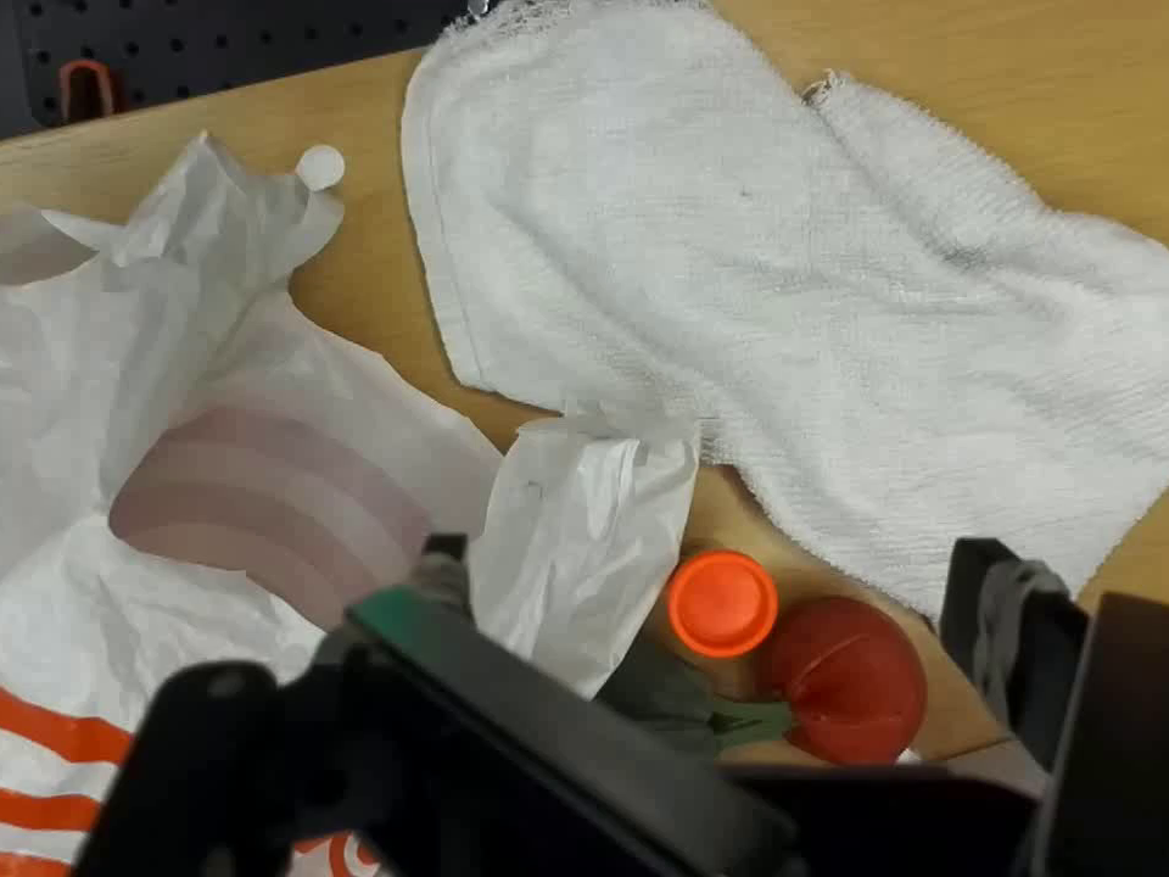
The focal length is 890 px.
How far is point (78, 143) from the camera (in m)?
0.45
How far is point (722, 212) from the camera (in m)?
0.45
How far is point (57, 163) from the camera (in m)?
0.45
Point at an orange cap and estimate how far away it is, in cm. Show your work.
Position in the image: (719, 586)
Edge pixels: (667, 604), (777, 604)
Size in the image = 777 − 667 = 110 px
Physical size ≈ 5.2 cm
Distance from the camera = focal length × physical size / size in the image = 890 × 5.2 / 110 = 42.1 cm
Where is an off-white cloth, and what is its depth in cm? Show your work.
Position in the image: (751, 257)
Edge pixels: (709, 461), (890, 95)
Size in the image = √((890 − 709)² + (461 − 95)²) = 408 px
Physical size ≈ 19.8 cm
Distance from the camera = focal length × physical size / size in the image = 890 × 19.8 / 408 = 43.2 cm
